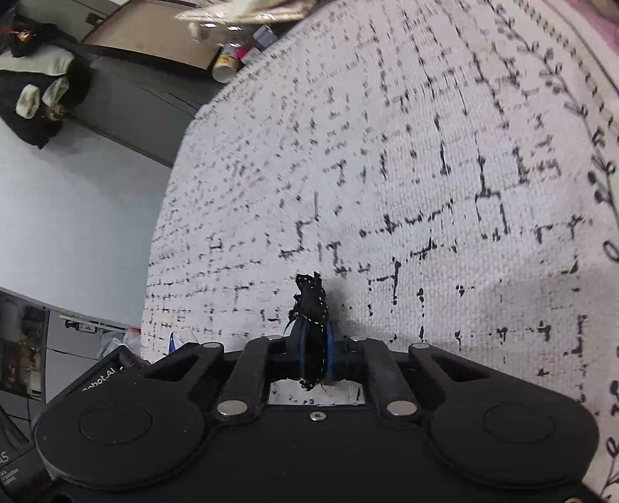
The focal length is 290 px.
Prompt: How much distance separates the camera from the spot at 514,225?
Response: 108 millimetres

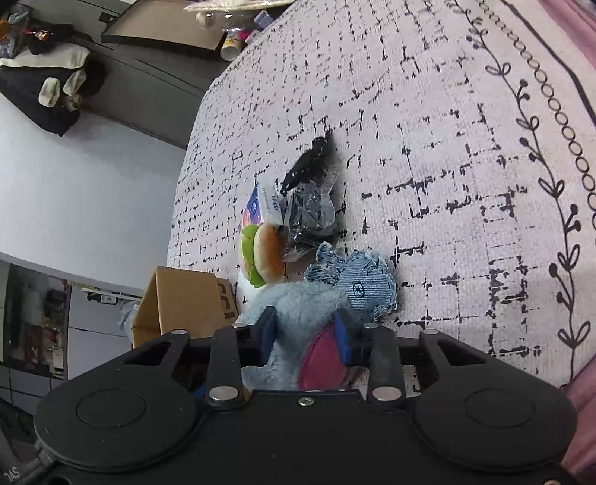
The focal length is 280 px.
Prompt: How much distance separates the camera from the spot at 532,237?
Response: 109 millimetres

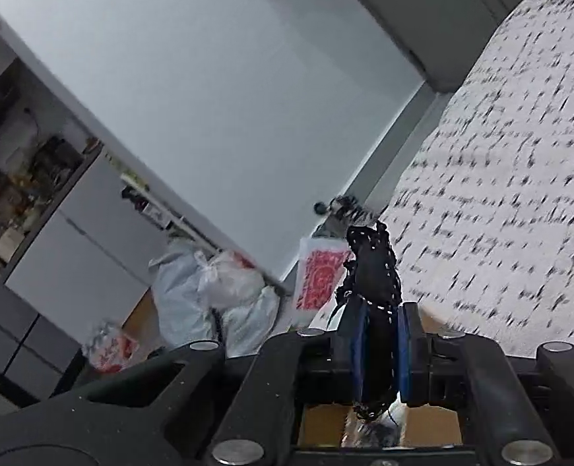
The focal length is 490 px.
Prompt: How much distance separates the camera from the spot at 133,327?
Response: 2436 millimetres

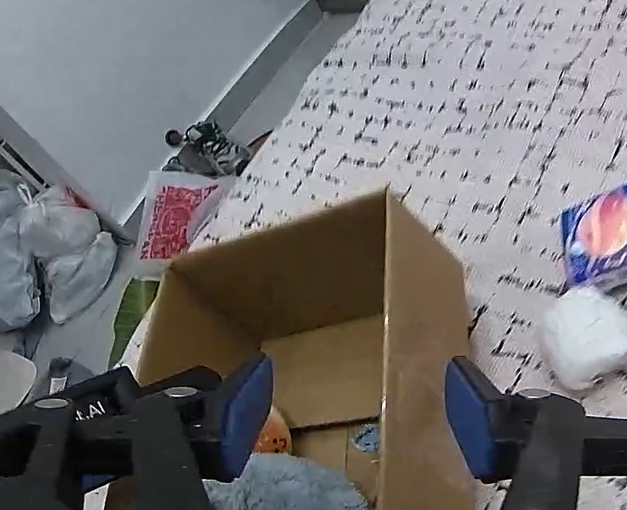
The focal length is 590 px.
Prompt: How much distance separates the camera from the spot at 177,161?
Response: 1394 millimetres

